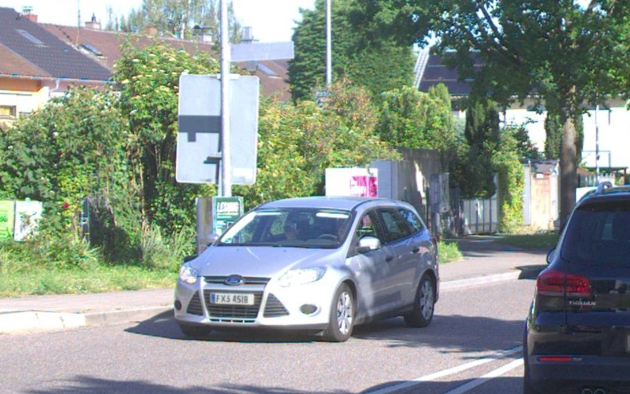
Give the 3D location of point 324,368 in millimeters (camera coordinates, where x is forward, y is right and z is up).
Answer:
(19721, 81, -1448)

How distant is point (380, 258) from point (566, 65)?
1397 inches

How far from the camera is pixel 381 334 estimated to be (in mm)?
24052

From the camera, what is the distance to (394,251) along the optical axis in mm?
24239

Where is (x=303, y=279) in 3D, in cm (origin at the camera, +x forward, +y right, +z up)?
(2357, -12, -84)

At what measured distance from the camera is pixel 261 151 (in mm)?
34778

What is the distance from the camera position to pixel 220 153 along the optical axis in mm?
39530

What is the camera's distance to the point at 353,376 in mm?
18991

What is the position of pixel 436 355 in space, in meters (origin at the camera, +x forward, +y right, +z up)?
(21.38, 1.13, -1.46)

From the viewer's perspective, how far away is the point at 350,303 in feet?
77.0

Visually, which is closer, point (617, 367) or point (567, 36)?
point (617, 367)

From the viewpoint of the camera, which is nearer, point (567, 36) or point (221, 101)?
point (221, 101)

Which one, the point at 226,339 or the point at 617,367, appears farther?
the point at 226,339

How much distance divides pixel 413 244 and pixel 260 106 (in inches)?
423

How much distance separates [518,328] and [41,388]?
29.3ft

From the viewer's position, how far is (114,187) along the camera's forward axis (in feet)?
119

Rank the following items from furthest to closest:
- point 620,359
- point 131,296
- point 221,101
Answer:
point 221,101 → point 131,296 → point 620,359

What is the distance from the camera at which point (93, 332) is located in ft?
77.2

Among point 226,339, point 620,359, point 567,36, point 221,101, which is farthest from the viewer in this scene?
point 567,36

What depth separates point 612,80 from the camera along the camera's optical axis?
58609 mm

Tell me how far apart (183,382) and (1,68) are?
61872 millimetres

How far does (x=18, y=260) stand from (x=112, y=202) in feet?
9.66

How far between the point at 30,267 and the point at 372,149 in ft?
57.7
